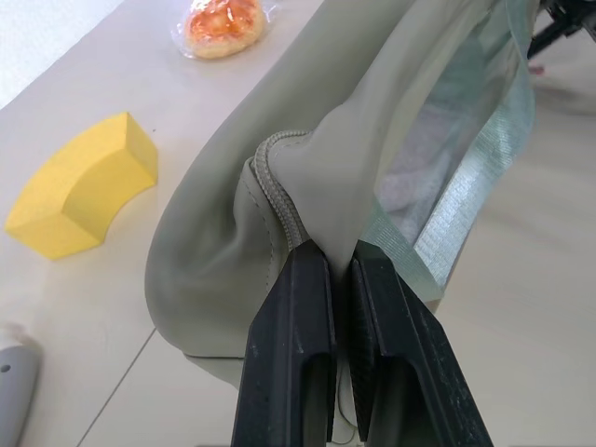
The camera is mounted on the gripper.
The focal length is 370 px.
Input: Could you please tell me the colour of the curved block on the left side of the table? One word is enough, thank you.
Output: Yellow
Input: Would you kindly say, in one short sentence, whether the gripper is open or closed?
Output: The gripper is closed, with fabric pinched between its fingers.
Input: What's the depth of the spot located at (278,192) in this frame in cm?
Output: 9.0
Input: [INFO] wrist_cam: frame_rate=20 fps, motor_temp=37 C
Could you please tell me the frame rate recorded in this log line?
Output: 20 fps
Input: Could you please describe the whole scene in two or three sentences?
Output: A gripper with dark fingers is holding a grey-green piece of fabric with a stitched seam and a pale, shiny strap-like band beside it. The fabric is above a light-coloured surface, where a curved block sits to the left. A round, bread-like item in clear wrapping is near the top, and part of a grey and white object shows at the left edge.
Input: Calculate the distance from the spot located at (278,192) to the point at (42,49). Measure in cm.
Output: 78.7
